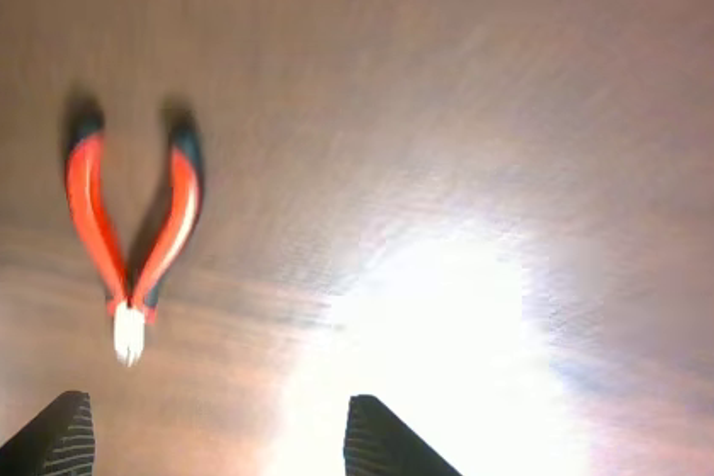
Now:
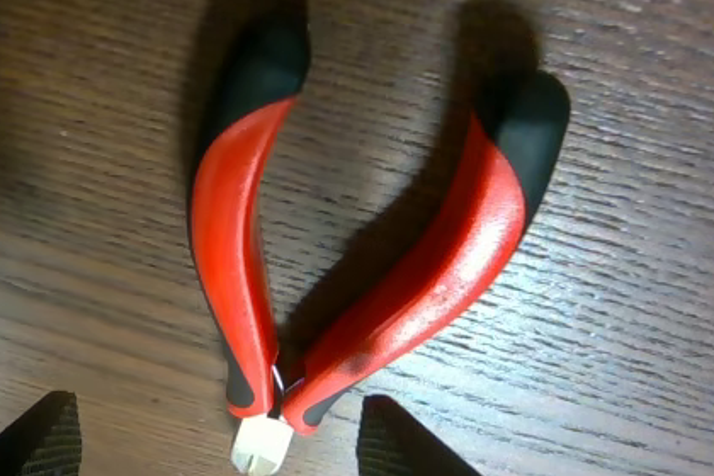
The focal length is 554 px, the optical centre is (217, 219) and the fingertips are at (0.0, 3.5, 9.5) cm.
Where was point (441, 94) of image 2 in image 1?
[159, 141]
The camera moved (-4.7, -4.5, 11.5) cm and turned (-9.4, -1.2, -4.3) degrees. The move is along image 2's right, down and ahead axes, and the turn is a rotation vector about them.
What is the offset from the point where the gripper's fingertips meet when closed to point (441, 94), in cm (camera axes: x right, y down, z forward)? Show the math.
In image 1: (159, 141)
Lens distortion: small
With the camera's turn undone = (159, 141) rotated by (9.4, 1.2, 4.3) degrees = (178, 42)
Parallax in x = 178 − 441 = -263 px
Pixels from centre = 178 − 217 = -39 px
Depth = (focal length × move right − pixels from centre × move ahead) ÷ parallax = (554 × (-4.7) − (-39) × 11.5) ÷ (-263) = (-2603.8 − (-448.5)) ÷ (-263) = -2155.3 ÷ (-263) = 8.2 cm
Right of the camera = (x − centre x) × depth ÷ focal length = (441 − 217) × 8.2 ÷ 554 = 3.3 cm
Down from the camera = (y − centre y) × depth ÷ focal length = (94 − 219) × 8.2 ÷ 554 = -1.9 cm
From the fingertips = (right, down, depth) − fingertips = (3.3, -1.9, 8.2) − (0.0, 3.5, 9.5) = (3.3, -5.4, -1.3) cm
Between the fingers? no
